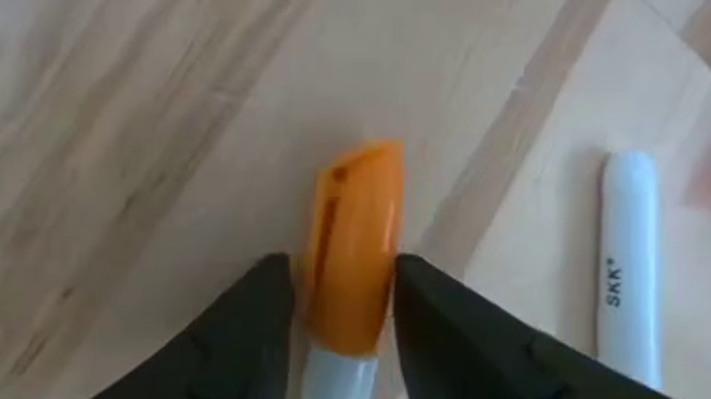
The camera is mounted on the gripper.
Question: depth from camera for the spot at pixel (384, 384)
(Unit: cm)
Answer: Relative to the camera, the spot at pixel (384, 384) sits at a depth of 11 cm.

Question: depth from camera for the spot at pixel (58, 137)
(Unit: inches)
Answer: Relative to the camera, the spot at pixel (58, 137) sits at a depth of 3 in.

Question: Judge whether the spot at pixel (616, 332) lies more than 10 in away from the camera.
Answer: Nope

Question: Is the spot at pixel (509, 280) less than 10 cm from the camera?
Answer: Nope

